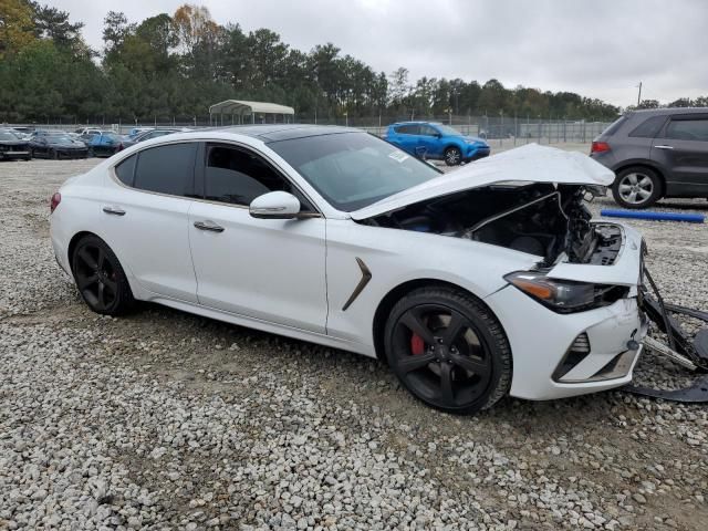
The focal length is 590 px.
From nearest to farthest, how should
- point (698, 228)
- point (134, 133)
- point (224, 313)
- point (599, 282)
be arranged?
point (599, 282) < point (224, 313) < point (698, 228) < point (134, 133)

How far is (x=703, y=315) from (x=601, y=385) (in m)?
1.77

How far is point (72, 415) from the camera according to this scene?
3238 mm

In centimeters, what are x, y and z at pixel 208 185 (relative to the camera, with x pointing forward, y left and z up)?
(392, 97, 54)

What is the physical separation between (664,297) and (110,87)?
207ft

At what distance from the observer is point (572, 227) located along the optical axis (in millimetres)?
3557

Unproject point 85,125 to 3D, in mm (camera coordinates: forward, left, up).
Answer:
(52500, 24052, 12546)

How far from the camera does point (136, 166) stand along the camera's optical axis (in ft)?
14.5

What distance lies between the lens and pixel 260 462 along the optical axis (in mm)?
2768

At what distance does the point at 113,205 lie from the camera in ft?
14.3

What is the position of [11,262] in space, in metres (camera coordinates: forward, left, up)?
(6.62, 3.87, 0.03)

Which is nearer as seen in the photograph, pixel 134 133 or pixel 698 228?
pixel 698 228

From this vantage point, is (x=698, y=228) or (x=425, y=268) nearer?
(x=425, y=268)

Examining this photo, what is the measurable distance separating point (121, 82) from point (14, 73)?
9.85 m

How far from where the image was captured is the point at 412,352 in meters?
3.17

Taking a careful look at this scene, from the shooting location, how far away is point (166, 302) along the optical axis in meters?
4.22

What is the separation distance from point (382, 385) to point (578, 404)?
3.57ft

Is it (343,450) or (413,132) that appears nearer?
(343,450)

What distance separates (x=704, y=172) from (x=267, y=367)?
815 centimetres

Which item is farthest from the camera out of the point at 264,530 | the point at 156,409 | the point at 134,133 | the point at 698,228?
the point at 134,133

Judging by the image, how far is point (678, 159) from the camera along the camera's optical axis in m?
9.09

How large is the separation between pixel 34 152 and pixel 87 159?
8.09ft

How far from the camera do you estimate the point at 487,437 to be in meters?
2.91
